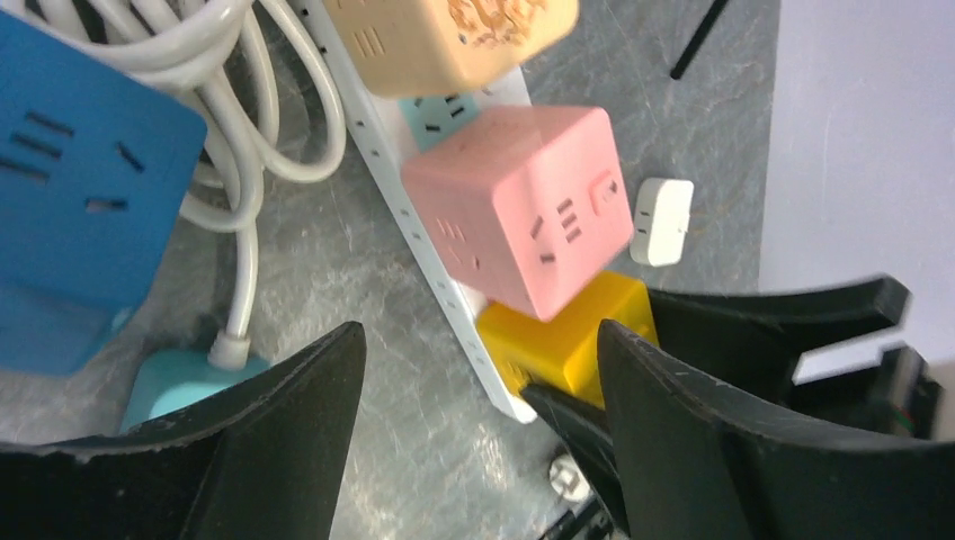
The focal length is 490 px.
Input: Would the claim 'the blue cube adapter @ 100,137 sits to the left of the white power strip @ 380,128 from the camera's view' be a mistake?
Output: No
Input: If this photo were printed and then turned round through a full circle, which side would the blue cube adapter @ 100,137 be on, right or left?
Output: Left
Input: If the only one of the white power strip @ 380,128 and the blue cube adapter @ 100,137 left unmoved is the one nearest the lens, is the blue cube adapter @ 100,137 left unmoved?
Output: Yes
